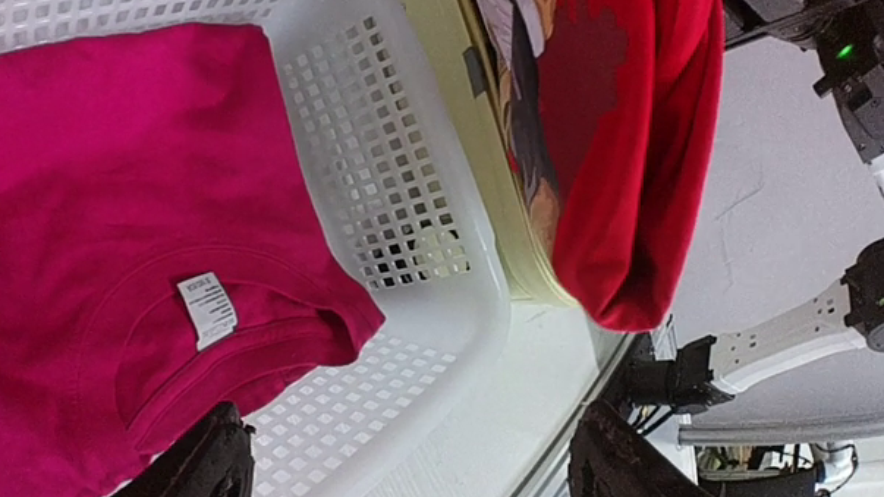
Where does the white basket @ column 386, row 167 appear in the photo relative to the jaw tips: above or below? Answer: above
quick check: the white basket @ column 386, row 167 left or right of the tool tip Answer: left
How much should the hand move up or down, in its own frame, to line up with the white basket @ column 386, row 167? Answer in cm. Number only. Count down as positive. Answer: 4.0
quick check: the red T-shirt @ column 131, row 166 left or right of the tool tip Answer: left
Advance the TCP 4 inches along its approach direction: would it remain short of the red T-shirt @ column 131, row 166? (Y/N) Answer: Y
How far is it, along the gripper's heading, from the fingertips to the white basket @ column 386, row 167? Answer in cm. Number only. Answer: 21.6
